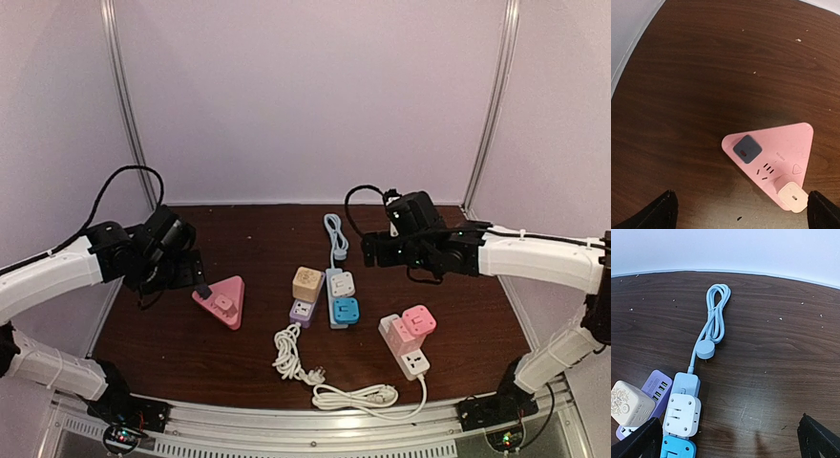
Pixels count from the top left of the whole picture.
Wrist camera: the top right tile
**Question:** In the real world, how wide is the grey plug seen at x=747, y=148 in centimetres? Use a full sentence.
**Answer:** Width-wise, the grey plug seen at x=747, y=148 comes in at 2.7 cm.

**Question:** Taking depth into account, what's the distance between the pink triangular socket seen at x=773, y=155 and the grey plug seen at x=747, y=148 in centimetres? Use a full sentence.
**Answer:** The distance of the pink triangular socket seen at x=773, y=155 from the grey plug seen at x=747, y=148 is about 5.0 cm.

**Question:** Which is closer to the camera if you compare the peach plug seen at x=792, y=196 and the pink triangular socket seen at x=773, y=155? Use a full sentence.
**Answer:** Of the pink triangular socket seen at x=773, y=155 and the peach plug seen at x=792, y=196, the one nearer the lens is the peach plug.

